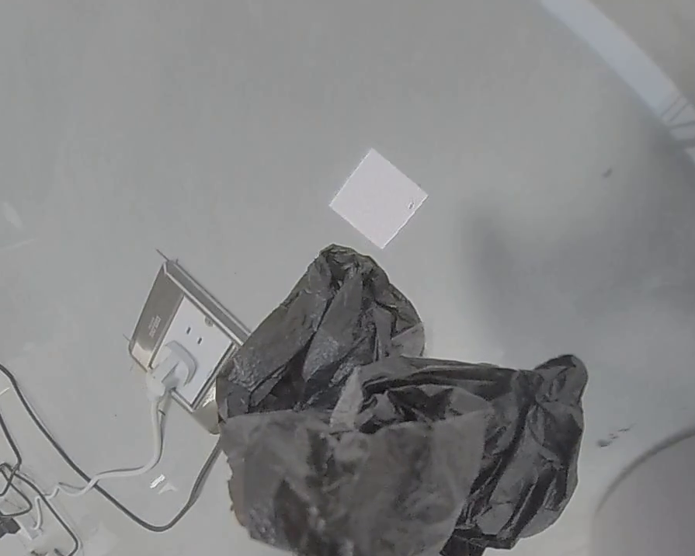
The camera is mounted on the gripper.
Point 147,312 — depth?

Approximately 32.3 centimetres.

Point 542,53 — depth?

Approximately 19.0 centimetres.

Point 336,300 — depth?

Approximately 10.4 centimetres.

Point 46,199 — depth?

Approximately 33.4 centimetres.

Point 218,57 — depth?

Approximately 24.7 centimetres.

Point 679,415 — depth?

Approximately 20.1 centimetres.

